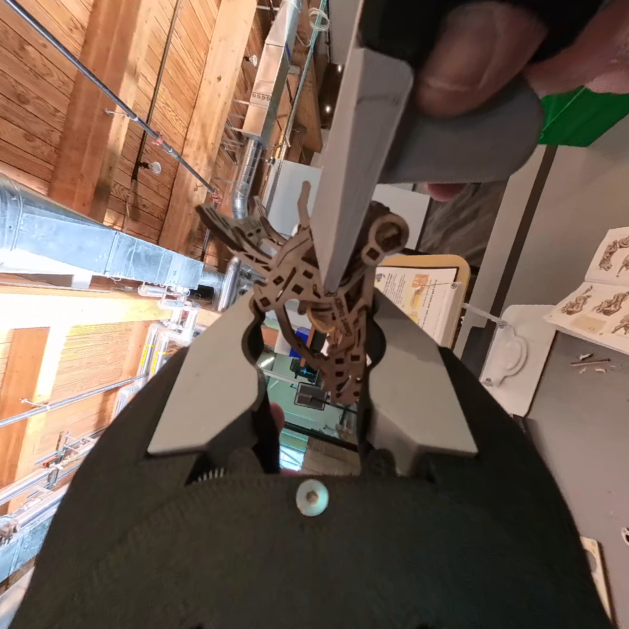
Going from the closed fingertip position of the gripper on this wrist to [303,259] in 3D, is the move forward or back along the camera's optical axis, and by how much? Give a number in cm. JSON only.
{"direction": "back", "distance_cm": 4.9}

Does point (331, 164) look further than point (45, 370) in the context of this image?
No

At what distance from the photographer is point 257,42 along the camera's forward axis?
12.788 ft

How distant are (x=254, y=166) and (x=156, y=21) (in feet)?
4.81

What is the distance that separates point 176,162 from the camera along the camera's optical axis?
3226mm

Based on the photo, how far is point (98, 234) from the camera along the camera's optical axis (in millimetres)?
1617

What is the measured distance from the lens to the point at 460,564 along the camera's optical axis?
1.63 inches

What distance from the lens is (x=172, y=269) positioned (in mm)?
2392

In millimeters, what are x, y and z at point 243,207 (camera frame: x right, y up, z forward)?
(-953, 1435, 3530)

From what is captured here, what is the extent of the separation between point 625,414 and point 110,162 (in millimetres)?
2923

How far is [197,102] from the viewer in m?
3.18

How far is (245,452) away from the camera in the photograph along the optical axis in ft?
0.20

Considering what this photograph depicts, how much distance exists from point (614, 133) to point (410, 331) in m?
0.71

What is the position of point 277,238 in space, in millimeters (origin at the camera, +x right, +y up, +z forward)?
(-15, 32, 112)

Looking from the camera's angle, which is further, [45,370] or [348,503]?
[45,370]

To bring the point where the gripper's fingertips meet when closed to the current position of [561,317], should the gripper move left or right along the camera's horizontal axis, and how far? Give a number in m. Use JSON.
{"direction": "right", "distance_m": 0.402}

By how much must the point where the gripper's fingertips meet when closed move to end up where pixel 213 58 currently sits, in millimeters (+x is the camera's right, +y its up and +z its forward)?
(-1212, 3042, 3003)

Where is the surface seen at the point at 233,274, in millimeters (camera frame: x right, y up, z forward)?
(-1032, 511, 3359)

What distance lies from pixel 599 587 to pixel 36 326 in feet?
8.38

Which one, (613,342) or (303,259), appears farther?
(613,342)

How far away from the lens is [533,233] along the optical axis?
618 mm

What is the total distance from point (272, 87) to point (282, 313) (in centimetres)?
429.6

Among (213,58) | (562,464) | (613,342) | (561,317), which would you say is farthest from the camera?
(213,58)

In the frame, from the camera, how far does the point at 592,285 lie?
0.42 m

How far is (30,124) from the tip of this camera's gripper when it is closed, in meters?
2.89

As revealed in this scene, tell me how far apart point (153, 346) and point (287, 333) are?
3580 mm

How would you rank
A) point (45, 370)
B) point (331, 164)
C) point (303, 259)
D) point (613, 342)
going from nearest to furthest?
point (331, 164) < point (303, 259) < point (613, 342) < point (45, 370)
